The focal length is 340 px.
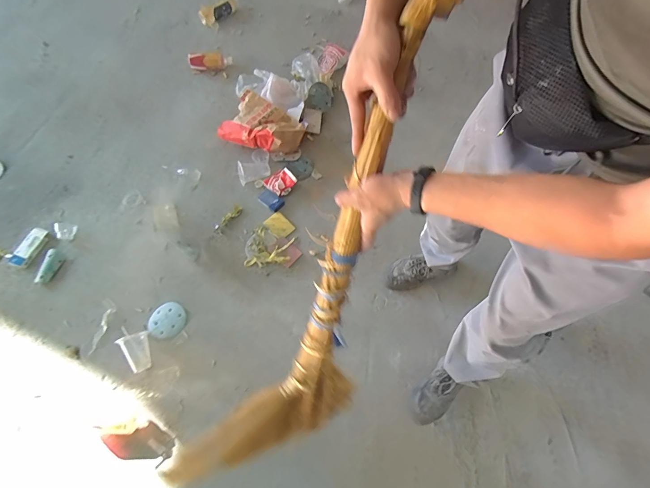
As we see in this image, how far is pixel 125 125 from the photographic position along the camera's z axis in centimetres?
148.3

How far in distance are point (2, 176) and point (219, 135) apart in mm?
766

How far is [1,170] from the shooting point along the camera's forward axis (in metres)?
1.32

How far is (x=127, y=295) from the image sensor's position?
1154mm

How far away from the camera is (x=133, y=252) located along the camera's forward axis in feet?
3.92

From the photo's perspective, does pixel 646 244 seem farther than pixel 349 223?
No

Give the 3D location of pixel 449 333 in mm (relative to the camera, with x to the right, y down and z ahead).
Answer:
(409, 291, 1069)

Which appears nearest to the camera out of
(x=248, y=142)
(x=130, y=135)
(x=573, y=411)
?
(x=573, y=411)

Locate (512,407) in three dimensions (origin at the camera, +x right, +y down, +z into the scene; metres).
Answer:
(0.564, 0.488, 0.959)

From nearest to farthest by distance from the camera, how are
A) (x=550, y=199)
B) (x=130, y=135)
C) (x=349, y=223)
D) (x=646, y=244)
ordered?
(x=646, y=244)
(x=550, y=199)
(x=349, y=223)
(x=130, y=135)

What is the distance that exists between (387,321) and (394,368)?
0.484ft

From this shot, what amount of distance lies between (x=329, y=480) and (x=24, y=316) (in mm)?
1056

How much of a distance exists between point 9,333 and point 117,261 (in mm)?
356

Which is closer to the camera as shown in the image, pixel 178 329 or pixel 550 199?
pixel 550 199

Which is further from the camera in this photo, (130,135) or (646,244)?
(130,135)

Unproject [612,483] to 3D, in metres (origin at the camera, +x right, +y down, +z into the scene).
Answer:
(0.798, 0.663, 0.862)

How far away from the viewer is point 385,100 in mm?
412

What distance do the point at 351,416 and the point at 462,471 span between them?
339 mm

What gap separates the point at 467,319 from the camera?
748mm

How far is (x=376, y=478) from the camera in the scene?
919 mm

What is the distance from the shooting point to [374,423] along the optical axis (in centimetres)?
98.6

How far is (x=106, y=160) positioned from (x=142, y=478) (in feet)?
3.69

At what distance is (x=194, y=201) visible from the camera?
131.1 centimetres
